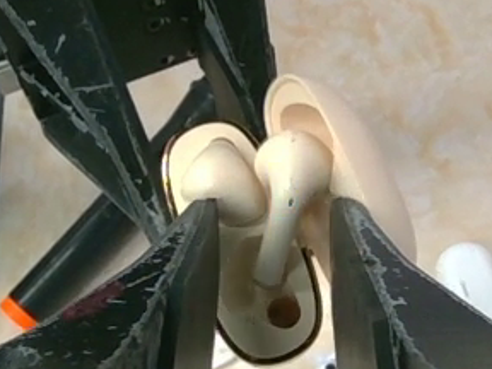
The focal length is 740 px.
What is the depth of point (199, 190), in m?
0.15
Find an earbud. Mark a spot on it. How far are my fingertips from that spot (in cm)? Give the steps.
Where the fingertips would meet: pixel (276, 214), depth ≈ 14.9 cm
Earbud: pixel (217, 176), depth ≈ 14.8 cm
Ahead = object depth - fingertip depth = 14.8 - 14.9 = -0.1 cm
Right of the fingertips ≈ -1.2 cm
Down from the fingertips ≈ -0.8 cm
Distance = √(ahead² + right² + down²) = √((-0.1)² + (-1.2)² + (-0.8)²) = 1.4 cm
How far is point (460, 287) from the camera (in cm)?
45.7
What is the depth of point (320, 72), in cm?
60.4
